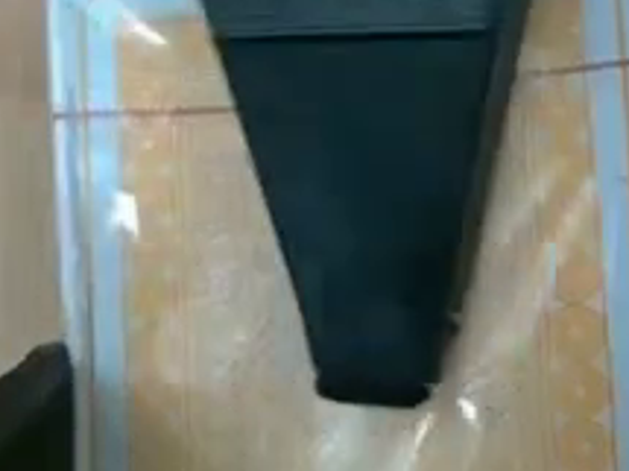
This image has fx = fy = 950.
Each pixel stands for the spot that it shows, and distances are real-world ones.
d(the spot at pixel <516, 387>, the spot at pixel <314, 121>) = 3.3 cm.
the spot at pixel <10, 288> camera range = 19.4 cm.
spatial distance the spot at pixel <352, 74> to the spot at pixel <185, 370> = 3.5 cm.
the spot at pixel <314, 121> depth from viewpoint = 8.5 cm.
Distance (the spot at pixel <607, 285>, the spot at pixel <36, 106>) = 15.5 cm.
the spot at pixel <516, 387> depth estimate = 9.3 cm.
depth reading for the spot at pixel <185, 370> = 9.7 cm.
